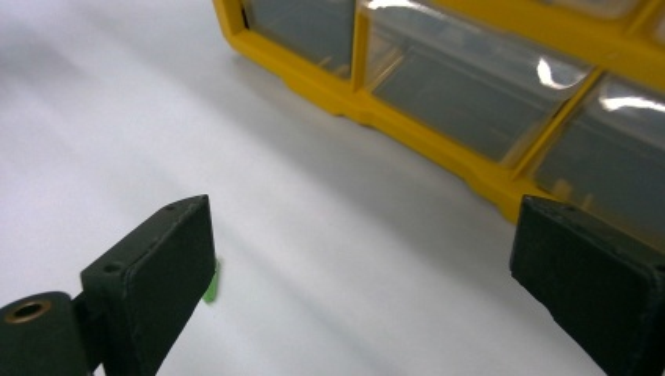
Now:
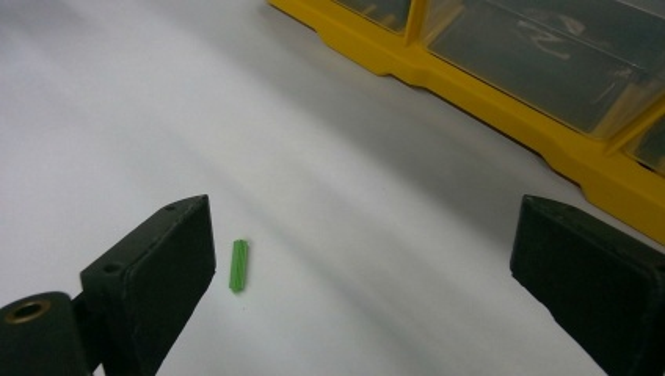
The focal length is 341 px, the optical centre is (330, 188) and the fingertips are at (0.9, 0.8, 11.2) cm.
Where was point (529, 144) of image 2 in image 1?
[455, 172]
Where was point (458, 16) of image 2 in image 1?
[398, 65]
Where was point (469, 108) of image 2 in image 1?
[407, 142]
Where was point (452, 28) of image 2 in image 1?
[392, 76]
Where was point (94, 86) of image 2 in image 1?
[87, 129]
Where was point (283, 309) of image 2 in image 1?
[248, 316]
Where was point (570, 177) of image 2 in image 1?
[489, 199]
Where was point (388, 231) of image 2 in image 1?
[339, 249]
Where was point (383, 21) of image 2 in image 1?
[335, 71]
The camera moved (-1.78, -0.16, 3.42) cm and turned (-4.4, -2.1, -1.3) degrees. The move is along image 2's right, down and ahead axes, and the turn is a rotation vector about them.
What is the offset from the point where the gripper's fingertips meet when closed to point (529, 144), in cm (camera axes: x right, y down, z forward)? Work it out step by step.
Match in image 1: (455, 172)
Lens distortion: small
Corrected for the turn = (455, 172) rotated by (4.4, 2.1, 1.3) degrees = (471, 148)
Parallax in x = 471 - 529 = -58 px
Pixels from centre = 471 - 330 = 141 px
Depth = (focal length · move right - pixels from centre · move ahead) / parallax = (341 · (-1.78) - 141 · 3.42) / (-58) = (-606.98 - 482.22) / (-58) = -1089.2 / (-58) = 18.8 cm
Right of the camera = (x - centre x) · depth / focal length = (529 - 330) · 18.8 / 341 = 11.0 cm
Down from the camera = (y - centre y) · depth / focal length = (144 - 188) · 18.8 / 341 = -2.4 cm
From the fingertips = (right, down, depth) - fingertips = (11.0, -2.4, 18.8) - (0.9, 0.8, 11.2) = (10.1, -3.2, 7.6) cm
Between the fingers? no
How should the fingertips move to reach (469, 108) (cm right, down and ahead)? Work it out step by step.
Match in image 1: (407, 142)
Lens distortion: small
Corrected for the turn = (407, 142) rotated by (4.4, 2.1, 1.3) degrees = (423, 116)
Parallax in x = 423 - 469 = -46 px
Pixels from centre = 423 - 330 = 93 px
Depth = (focal length · move right - pixels from centre · move ahead) / parallax = (341 · (-1.78) - 93 · 3.42) / (-46) = (-606.98 - 318.06) / (-46) = -925.04 / (-46) = 20.1 cm
Right of the camera = (x - centre x) · depth / focal length = (469 - 330) · 20.1 / 341 = 8.2 cm
Down from the camera = (y - centre y) · depth / focal length = (108 - 188) · 20.1 / 341 = -4.7 cm
From the fingertips = (right, down, depth) - fingertips = (8.2, -4.7, 20.1) - (0.9, 0.8, 11.2) = (7.3, -5.5, 8.9) cm
Between the fingers? no
